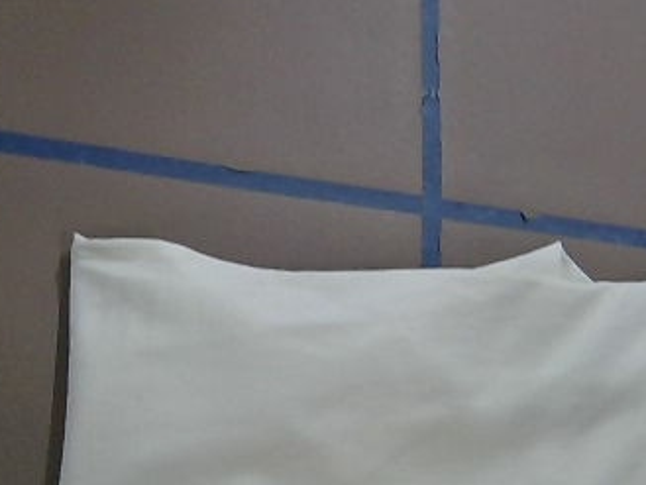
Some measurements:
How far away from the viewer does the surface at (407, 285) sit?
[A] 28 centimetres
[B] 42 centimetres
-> [B]
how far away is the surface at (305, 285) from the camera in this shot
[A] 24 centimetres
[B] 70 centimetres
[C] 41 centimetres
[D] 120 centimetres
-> [C]
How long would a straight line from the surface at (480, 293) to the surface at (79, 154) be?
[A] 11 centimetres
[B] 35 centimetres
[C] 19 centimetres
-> [C]
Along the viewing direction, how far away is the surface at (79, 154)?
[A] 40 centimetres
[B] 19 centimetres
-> [A]
